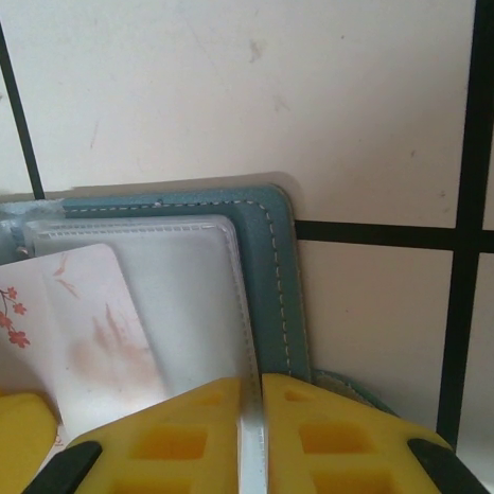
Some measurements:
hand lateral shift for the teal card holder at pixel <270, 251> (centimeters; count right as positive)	0.3
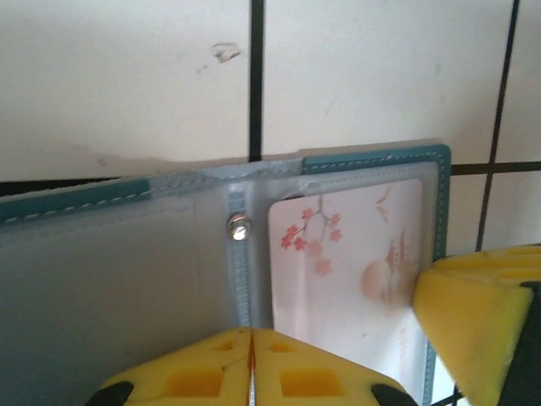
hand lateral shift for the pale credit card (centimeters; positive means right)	3.1
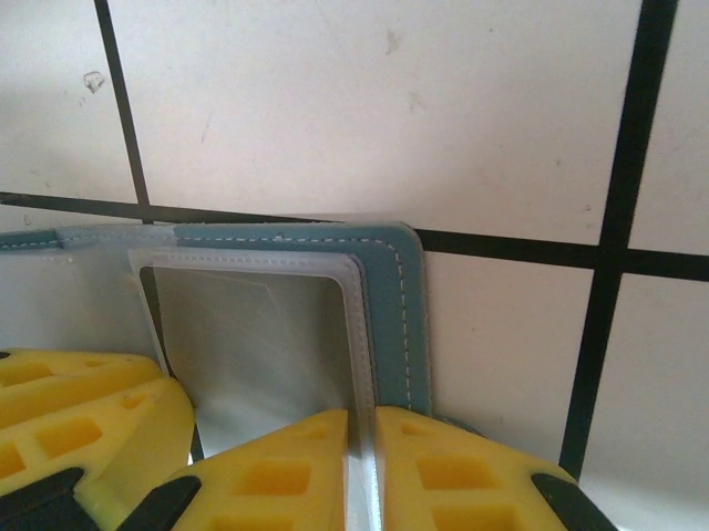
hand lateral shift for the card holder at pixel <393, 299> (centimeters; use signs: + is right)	0.5
